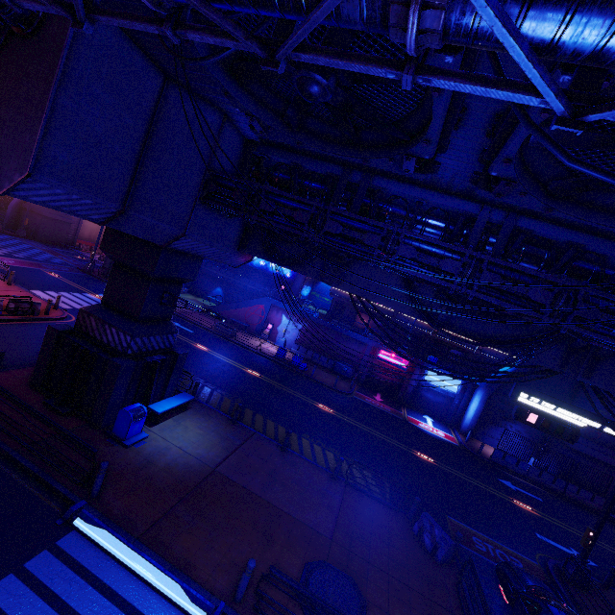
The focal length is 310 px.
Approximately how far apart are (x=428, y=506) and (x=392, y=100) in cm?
1742

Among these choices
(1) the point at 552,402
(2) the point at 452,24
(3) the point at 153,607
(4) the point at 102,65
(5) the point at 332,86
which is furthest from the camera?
(1) the point at 552,402

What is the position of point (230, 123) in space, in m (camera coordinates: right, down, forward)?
(-2.89, -6.87, 11.48)

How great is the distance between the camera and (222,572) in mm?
8320

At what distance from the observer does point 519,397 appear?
14.4 m

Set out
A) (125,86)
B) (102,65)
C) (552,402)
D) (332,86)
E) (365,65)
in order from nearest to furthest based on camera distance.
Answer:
(365,65)
(332,86)
(102,65)
(125,86)
(552,402)

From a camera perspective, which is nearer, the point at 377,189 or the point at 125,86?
the point at 125,86

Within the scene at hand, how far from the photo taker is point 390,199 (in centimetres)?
1230

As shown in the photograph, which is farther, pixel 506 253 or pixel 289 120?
pixel 506 253

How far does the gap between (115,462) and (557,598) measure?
16.0 meters

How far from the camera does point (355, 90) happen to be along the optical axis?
6.11 metres

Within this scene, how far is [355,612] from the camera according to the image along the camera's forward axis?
334 inches

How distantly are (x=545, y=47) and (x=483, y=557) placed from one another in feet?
58.5

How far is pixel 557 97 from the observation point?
6.91ft

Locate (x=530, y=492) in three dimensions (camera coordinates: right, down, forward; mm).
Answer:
(15996, 13244, 22016)

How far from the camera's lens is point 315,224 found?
34.7 ft

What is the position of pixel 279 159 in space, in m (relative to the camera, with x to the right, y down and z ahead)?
(-1.15, -6.00, 12.50)

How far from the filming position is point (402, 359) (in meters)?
32.0

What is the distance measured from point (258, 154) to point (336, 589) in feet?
50.4

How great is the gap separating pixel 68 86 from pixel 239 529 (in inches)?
528

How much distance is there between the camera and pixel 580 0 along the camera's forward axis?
1727 millimetres

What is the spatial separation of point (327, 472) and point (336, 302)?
2933 cm

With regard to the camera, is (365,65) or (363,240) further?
(363,240)
